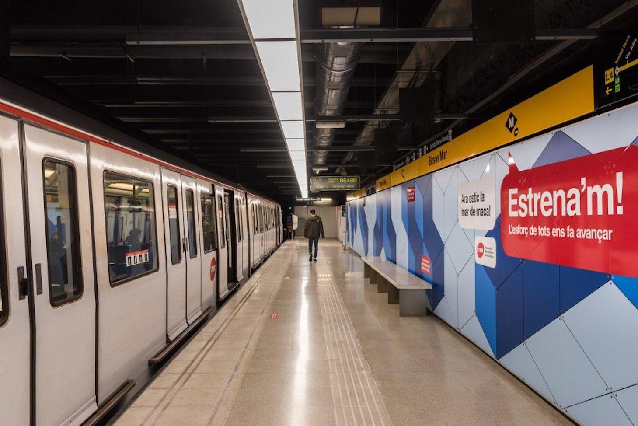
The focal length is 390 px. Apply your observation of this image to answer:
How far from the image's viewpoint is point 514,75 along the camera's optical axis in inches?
131

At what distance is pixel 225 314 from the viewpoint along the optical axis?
543 centimetres

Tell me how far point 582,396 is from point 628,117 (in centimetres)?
173

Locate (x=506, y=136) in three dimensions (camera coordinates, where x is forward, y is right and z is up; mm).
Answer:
(3427, 1667, 678)

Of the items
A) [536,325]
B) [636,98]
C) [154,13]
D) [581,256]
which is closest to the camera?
[636,98]

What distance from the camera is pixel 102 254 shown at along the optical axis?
2.68 metres

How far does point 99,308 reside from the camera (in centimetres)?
261

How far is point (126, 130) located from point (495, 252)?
3749 millimetres

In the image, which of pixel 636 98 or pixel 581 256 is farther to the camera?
pixel 581 256

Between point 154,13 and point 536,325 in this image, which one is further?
point 154,13

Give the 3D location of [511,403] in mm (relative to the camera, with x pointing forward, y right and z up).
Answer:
(2863, 1442, -1420)

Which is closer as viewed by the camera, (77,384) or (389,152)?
(77,384)

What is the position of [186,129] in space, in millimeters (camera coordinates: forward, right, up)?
(7933, -2697, 1706)

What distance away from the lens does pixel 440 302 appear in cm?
521

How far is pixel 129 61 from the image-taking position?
18.1 ft

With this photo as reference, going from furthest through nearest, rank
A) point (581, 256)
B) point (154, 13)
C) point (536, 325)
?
1. point (154, 13)
2. point (536, 325)
3. point (581, 256)

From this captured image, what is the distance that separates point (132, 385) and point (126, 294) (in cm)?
70

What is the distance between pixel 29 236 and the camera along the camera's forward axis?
1.95m

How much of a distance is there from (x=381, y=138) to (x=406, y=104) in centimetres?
173

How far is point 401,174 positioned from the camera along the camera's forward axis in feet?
24.6

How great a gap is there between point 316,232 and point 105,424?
32.4 feet

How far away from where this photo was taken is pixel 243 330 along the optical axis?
467 centimetres

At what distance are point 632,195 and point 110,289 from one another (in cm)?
333
